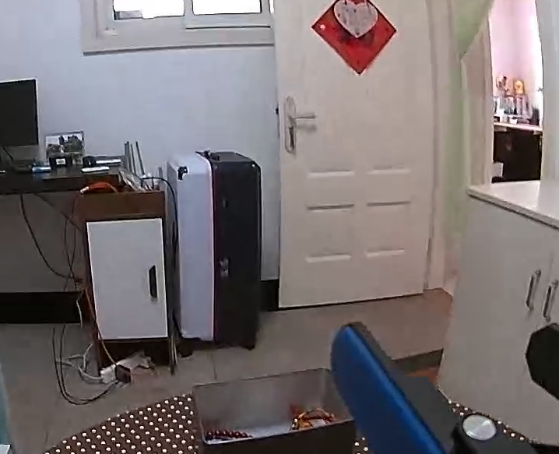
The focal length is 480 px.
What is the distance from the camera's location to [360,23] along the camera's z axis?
2.171 m

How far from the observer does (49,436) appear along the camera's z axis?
1339 millimetres

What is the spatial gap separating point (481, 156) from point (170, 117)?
1753 millimetres

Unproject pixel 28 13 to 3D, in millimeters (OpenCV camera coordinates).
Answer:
(-1134, -1016, 1856)

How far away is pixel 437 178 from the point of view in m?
2.476

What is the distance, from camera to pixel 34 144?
1.930 m

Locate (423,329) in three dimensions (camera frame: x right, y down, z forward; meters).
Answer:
(0.720, 0.490, 2.231)

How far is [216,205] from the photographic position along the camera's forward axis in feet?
5.967

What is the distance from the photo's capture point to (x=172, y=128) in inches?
85.36

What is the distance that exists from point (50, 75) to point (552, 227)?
6.852 ft

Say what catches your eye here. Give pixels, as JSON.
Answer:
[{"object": "tin", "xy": [273, 431]}]

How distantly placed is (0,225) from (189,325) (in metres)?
1.088

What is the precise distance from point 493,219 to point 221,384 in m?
1.080

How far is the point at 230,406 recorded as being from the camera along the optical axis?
47.6 cm

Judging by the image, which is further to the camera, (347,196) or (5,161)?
(347,196)

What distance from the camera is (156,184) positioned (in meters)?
1.706

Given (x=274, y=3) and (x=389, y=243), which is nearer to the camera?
(x=274, y=3)

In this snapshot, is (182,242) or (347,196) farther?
(347,196)
